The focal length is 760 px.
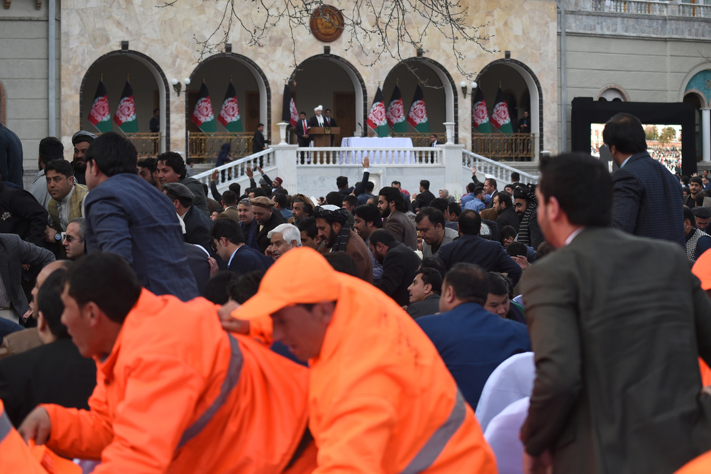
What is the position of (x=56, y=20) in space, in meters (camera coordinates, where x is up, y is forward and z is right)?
(5.63, 19.83, -7.75)

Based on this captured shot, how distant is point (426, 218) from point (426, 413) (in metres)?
5.20

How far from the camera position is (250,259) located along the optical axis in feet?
18.2

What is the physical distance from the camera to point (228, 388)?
2.19m

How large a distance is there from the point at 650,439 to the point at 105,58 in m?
23.0

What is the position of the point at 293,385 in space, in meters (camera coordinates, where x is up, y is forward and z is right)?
(-0.45, 2.32, -0.19)

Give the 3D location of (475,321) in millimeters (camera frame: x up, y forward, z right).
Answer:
(-395, 3557, 560)

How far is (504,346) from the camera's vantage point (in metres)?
3.47

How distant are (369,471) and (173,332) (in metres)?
0.65

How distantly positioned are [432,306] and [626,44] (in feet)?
74.7

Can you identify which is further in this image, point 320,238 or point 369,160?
point 369,160

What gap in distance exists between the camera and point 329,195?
10086 millimetres

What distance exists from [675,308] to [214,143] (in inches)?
840

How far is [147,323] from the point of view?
6.98 feet

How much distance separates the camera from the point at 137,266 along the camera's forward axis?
3.65m

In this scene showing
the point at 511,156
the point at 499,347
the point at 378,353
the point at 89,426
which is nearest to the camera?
the point at 378,353

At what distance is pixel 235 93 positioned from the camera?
22.4 metres

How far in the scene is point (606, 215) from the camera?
216cm

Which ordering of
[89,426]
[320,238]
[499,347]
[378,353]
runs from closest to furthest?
[378,353] < [89,426] < [499,347] < [320,238]

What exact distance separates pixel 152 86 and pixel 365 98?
6.64 metres

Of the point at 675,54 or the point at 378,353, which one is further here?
the point at 675,54

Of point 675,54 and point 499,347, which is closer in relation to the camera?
point 499,347

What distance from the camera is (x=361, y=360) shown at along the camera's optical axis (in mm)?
1991
